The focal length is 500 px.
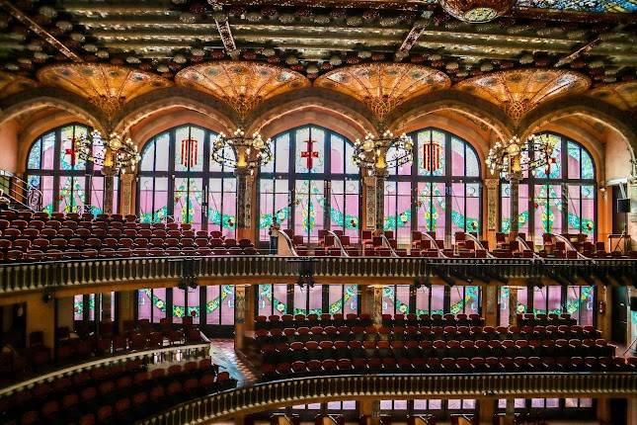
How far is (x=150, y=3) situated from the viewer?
11.0 metres

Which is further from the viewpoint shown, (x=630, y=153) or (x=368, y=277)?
(x=630, y=153)

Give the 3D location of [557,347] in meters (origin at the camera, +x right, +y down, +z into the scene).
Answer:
(7.32, 4.13, 15.31)

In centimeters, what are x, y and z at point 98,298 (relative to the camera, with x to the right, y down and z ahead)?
(-728, 286, 1653)

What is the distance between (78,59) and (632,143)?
1784cm

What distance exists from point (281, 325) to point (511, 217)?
8.77 m

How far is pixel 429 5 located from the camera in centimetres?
1086

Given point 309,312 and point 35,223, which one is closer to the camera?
point 35,223

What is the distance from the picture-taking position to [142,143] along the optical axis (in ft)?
62.1

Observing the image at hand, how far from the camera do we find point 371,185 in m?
18.1

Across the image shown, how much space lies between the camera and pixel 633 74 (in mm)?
15062

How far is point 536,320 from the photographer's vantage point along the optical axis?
17578 mm

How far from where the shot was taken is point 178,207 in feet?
62.6

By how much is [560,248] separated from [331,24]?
34.3 ft

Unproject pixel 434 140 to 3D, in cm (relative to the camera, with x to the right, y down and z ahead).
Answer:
(454, -281, 1962)

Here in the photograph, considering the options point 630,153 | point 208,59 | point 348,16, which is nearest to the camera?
point 348,16

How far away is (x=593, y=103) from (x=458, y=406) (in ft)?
37.3

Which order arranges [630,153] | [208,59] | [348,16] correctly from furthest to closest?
[630,153], [208,59], [348,16]

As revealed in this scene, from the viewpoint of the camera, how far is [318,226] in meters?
19.4

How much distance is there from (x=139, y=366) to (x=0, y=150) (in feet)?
32.1

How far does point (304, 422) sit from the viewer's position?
16.9 metres

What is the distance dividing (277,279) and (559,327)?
382 inches
